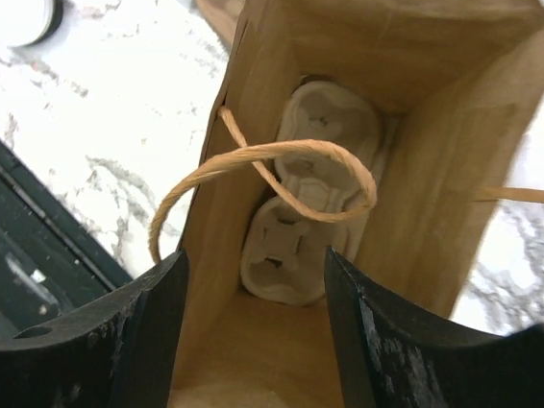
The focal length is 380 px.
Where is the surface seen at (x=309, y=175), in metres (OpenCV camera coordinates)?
(0.037, -0.029, 0.383)

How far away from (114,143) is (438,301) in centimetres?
37.7

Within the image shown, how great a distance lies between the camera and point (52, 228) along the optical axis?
450 millimetres

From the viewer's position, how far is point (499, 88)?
197 millimetres

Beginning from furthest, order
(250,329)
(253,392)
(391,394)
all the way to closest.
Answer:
1. (250,329)
2. (253,392)
3. (391,394)

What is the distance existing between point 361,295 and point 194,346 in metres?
0.17

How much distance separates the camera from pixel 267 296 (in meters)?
0.38

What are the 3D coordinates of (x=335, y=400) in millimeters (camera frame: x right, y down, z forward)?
(38, 117, 221)

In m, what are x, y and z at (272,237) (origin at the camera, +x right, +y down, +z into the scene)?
(0.000, 0.035, 0.396)

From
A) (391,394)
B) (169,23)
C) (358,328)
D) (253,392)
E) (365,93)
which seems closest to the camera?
(391,394)

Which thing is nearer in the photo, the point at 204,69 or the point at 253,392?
the point at 253,392

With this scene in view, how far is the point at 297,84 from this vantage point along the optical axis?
1.240 feet

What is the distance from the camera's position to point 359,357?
0.09 metres

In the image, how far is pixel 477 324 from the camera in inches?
16.44

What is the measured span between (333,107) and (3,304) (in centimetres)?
46.1

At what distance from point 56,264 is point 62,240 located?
0.03 metres

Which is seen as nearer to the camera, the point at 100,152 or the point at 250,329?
the point at 250,329

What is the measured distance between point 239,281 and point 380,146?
0.659 feet

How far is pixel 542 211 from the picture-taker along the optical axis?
1.310 feet

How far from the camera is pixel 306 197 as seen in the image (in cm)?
38.5

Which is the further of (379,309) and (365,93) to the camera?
(365,93)

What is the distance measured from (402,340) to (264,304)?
30.7 cm

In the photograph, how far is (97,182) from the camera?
17.21 inches
